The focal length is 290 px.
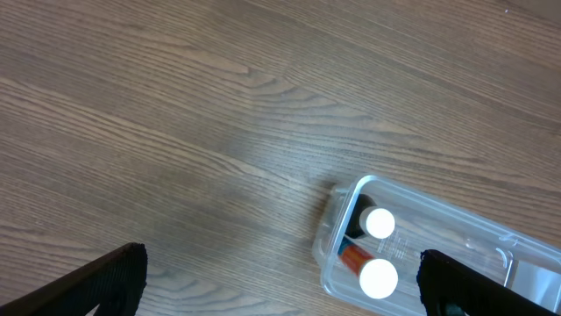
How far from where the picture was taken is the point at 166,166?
36.3cm

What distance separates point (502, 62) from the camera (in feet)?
1.44

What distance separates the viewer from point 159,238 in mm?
356

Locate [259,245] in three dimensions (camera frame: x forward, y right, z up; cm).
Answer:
(37.2, -2.9, -11.3)

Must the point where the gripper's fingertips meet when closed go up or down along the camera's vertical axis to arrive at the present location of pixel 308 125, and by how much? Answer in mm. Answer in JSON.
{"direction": "up", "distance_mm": 80}

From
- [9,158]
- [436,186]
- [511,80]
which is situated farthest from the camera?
[511,80]

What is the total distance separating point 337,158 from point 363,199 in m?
0.09

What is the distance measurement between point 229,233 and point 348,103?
0.24 metres

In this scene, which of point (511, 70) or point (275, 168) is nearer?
point (275, 168)

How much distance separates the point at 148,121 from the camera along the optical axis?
36.3cm

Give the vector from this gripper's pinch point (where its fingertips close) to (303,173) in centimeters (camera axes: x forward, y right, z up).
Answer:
(29.1, 3.0, 1.4)

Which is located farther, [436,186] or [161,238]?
[436,186]

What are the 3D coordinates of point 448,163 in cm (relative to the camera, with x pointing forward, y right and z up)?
(41.6, 24.5, -0.7)

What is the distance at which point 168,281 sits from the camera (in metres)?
0.35

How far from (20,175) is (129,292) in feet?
1.21

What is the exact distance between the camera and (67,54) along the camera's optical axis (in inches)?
13.97

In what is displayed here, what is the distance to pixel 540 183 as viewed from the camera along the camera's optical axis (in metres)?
0.43

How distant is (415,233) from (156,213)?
0.35 meters

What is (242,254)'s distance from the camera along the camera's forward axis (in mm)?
369

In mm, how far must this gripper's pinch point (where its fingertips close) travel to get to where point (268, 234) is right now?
288

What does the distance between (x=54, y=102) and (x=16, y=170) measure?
93 millimetres

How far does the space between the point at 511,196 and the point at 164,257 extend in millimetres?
505

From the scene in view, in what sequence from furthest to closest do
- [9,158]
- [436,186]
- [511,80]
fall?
1. [511,80]
2. [436,186]
3. [9,158]

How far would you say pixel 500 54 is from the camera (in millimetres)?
439

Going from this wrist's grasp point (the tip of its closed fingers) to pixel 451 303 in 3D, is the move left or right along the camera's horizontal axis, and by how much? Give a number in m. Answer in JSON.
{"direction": "right", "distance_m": 0.048}

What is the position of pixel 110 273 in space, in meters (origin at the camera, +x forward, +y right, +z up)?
(0.076, -0.046, -0.031)
